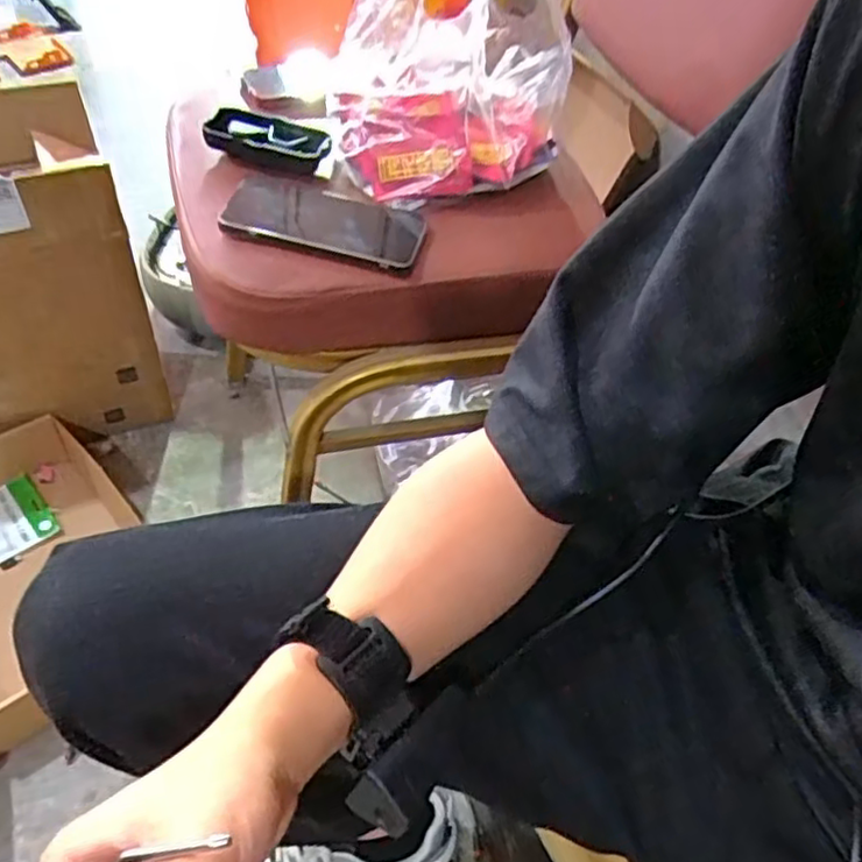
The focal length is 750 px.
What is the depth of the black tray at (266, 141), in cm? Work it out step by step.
Edge pixels: (203, 126), (330, 154)
Physical size across the view ~ 11.9 cm
Apparent size = sqrt((330 - 203)**2 + (154 - 126)**2) = 130 px
Depth = focal length * physical size / apparent size = 750 * 11.9 / 130 = 68.7 cm
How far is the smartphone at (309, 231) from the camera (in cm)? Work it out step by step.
Edge pixels: (229, 198), (423, 244)
Physical size across the view ~ 17.0 cm
Apparent size = sqrt((423 - 229)**2 + (244 - 198)**2) = 199 px
Depth = focal length * physical size / apparent size = 750 * 17.0 / 199 = 64.1 cm
